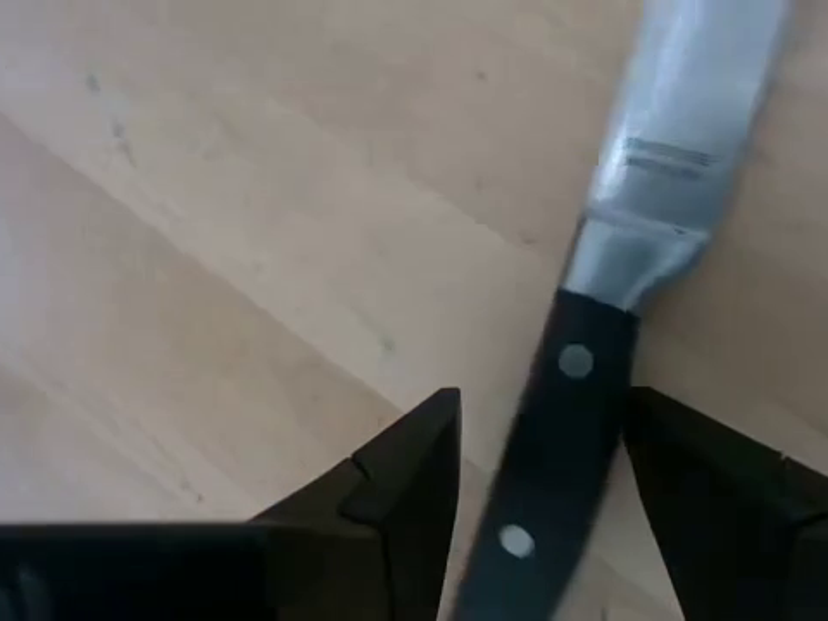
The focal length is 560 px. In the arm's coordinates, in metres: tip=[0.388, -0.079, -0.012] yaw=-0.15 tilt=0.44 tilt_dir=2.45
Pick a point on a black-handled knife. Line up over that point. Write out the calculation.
Black-handled knife: at (578, 373)
Spot straight below the gripper: (544, 408)
Gap right in the picture ≈ 0.009 m
Gap up in the picture ≈ 0.012 m
Picture right, in the arm's axes = (cos(yaw), sin(yaw)) = (cos(-0.15), sin(-0.15)) = (0.989, -0.149)
Picture up, in the arm's axes = (-sin(yaw), cos(yaw)) = (0.149, 0.989)
Move = gap right × picture right + gap up × picture up = 0.009 × (0.989, -0.149) + 0.012 × (0.149, 0.989) = (0.011, 0.011) m
Target = tip + move = (0.388, -0.079) + (0.011, 0.011) = (0.399, -0.068) m
Length of the move = √(0.011² + 0.011²) = 0.016 m
Already lined up (within 0.02 m)? 0.016 < 0.02, so yes
